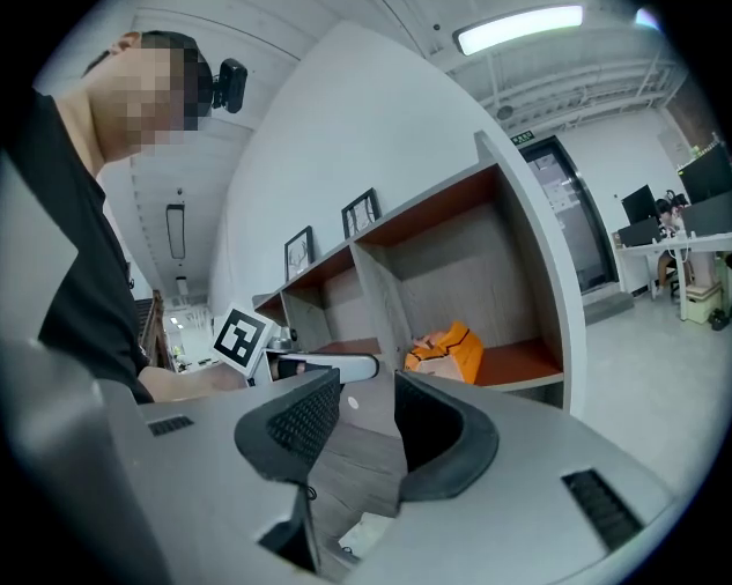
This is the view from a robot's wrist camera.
Q1. What's farther from the viewpoint: the pack at (448, 354) or the spot at pixel (497, 395)?
A) the pack at (448, 354)
B) the spot at pixel (497, 395)
A1. A

Q2. What's farther from the viewpoint: the spot at pixel (386, 429) or the spot at pixel (219, 263)?
A) the spot at pixel (219, 263)
B) the spot at pixel (386, 429)
A2. A

Q3. What's farther from the viewpoint: the spot at pixel (362, 258) or the spot at pixel (251, 179)?
A) the spot at pixel (362, 258)
B) the spot at pixel (251, 179)
A3. B

Q4. What's farther from the viewpoint: the spot at pixel (370, 364) or the spot at pixel (389, 247)?
A) the spot at pixel (370, 364)
B) the spot at pixel (389, 247)
A4. B

